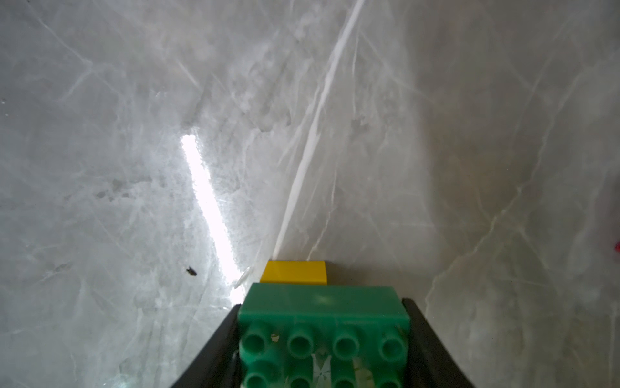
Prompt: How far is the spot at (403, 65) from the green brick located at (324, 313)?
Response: 10.7 cm

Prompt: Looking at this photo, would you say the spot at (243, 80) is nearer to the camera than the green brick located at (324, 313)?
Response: no

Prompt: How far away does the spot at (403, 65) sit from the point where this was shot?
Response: 10.4 cm

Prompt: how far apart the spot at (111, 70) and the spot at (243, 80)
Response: 6.5 cm

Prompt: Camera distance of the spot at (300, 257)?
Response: 12.0 cm

